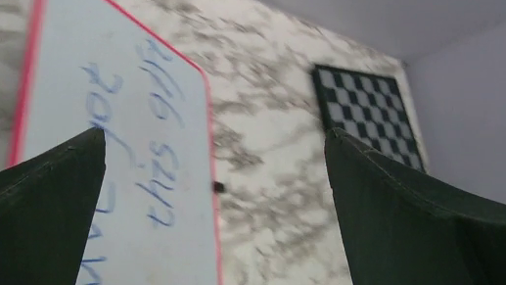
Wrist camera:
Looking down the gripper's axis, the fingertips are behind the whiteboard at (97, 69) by 16.2 centimetres.
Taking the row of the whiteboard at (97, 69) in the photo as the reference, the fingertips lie below it.
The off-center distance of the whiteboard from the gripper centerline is 11.9 centimetres to the left.
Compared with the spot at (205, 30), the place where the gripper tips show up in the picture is lower.
